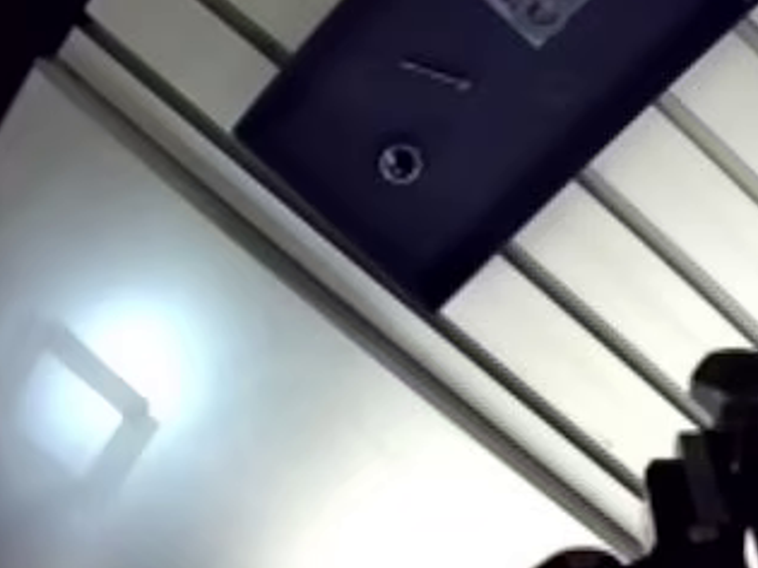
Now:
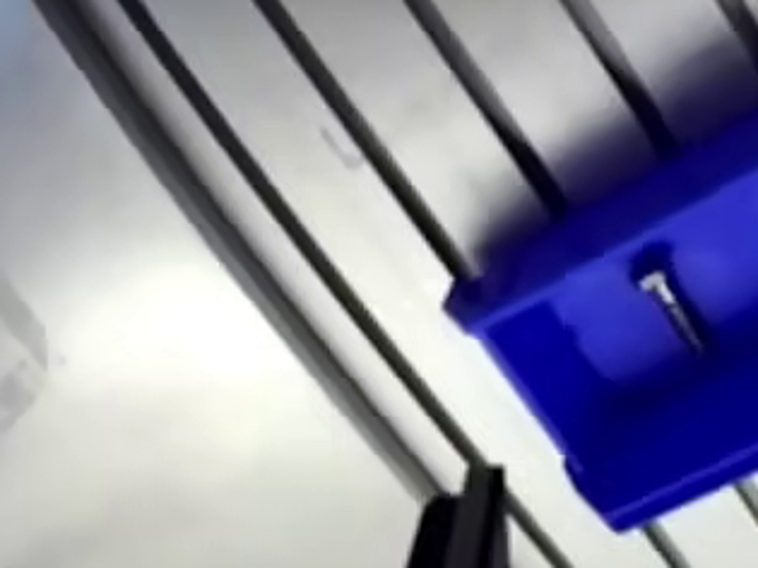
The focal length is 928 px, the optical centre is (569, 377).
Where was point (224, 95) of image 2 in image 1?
hidden
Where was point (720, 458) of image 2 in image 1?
out of view
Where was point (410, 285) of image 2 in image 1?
out of view
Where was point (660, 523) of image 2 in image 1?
out of view
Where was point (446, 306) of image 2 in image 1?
out of view
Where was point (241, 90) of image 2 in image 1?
hidden
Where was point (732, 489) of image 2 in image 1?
out of view
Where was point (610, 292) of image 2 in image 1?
out of view
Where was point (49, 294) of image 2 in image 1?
out of view
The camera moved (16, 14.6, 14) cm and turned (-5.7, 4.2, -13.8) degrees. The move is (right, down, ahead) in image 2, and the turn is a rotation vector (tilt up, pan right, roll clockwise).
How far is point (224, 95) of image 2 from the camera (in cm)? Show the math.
Match in image 1: hidden, so can't triangulate
Depth ≈ 34.8 cm
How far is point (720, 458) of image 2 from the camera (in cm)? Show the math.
Match in image 1: out of view, so can't triangulate
Depth ≈ 34.1 cm
